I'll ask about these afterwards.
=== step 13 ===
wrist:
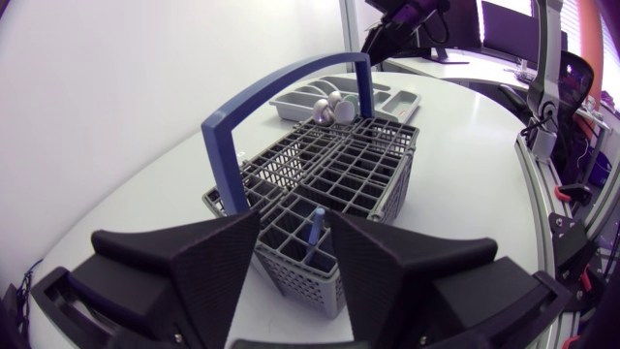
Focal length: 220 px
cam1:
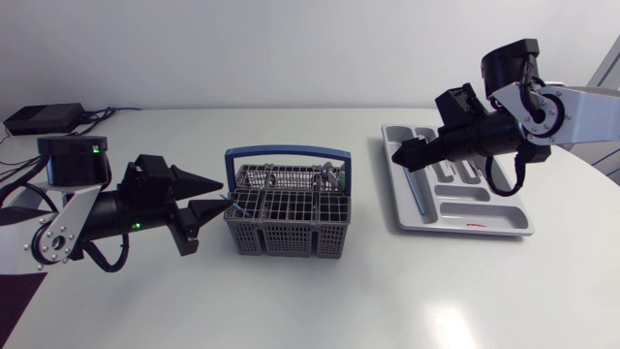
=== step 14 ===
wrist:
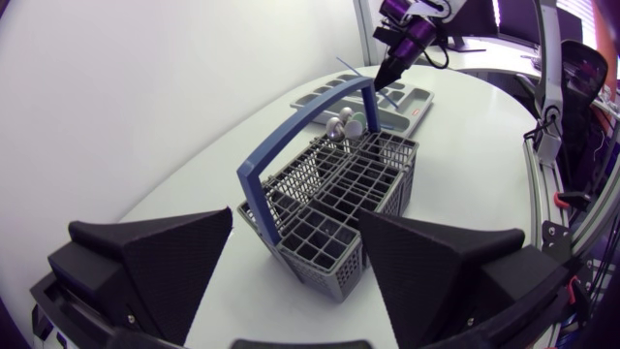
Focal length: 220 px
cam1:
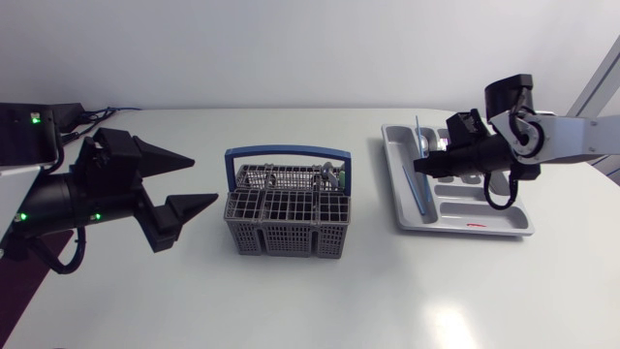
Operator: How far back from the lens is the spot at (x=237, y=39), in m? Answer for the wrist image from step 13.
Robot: About 0.699 meters
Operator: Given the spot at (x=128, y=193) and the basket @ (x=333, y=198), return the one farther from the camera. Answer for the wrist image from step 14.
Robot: The spot at (x=128, y=193)
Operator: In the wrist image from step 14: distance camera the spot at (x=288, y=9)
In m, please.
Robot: About 0.812 meters
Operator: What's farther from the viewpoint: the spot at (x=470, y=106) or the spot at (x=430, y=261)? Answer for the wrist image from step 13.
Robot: The spot at (x=470, y=106)
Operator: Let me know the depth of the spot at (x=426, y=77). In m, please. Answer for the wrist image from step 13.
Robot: About 0.821 meters
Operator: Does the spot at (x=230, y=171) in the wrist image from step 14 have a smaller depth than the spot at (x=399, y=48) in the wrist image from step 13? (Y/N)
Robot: N
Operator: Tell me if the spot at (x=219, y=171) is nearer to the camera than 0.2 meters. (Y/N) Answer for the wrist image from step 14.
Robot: N
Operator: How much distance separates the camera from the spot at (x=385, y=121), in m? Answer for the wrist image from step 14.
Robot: About 0.526 meters
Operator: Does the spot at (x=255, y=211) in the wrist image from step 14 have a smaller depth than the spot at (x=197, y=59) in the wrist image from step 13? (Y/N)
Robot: Y
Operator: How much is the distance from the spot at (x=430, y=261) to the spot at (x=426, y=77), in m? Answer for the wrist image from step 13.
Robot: About 1.022 meters
